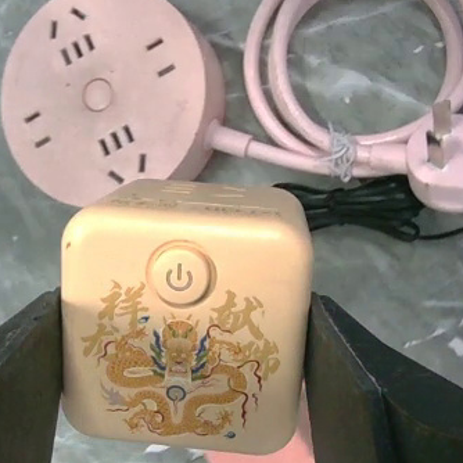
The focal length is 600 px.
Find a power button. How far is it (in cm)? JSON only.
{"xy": [180, 271], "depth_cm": 13.0}
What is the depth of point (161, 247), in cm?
13.0
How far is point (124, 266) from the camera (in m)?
0.132
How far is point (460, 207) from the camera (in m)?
0.222
